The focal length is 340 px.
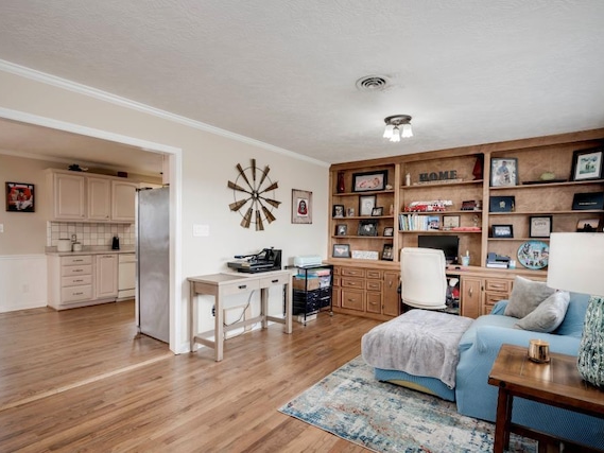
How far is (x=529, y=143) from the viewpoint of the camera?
13.2ft

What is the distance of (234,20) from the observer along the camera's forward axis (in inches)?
71.0

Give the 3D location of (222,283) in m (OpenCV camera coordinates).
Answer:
(-0.77, 0.55, 3.24)

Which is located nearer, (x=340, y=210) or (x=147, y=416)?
(x=147, y=416)

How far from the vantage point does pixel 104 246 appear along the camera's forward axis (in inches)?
241

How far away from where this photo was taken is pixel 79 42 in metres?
2.03

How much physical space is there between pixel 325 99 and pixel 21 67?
7.27ft

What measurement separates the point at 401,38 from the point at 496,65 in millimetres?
773

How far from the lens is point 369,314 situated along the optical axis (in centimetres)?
495

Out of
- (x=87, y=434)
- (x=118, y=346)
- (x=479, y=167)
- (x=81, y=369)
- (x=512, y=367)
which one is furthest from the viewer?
(x=479, y=167)

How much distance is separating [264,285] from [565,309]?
8.80ft

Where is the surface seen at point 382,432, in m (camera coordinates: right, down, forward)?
(0.51, 1.30, 2.15)

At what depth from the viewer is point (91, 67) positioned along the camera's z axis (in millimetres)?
2334

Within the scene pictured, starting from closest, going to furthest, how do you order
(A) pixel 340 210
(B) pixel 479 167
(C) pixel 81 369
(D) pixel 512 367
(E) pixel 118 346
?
(D) pixel 512 367, (C) pixel 81 369, (E) pixel 118 346, (B) pixel 479 167, (A) pixel 340 210

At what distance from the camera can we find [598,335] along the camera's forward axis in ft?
4.98

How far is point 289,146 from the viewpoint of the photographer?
15.1 feet

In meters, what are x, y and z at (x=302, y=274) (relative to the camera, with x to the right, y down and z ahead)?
(0.00, 0.66, 4.69)

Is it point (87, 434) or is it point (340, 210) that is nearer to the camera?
point (87, 434)

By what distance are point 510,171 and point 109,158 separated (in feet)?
19.3

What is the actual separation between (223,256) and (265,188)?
112 centimetres

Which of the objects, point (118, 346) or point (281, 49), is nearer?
point (281, 49)

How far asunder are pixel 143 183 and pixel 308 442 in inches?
229

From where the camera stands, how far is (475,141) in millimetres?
4217
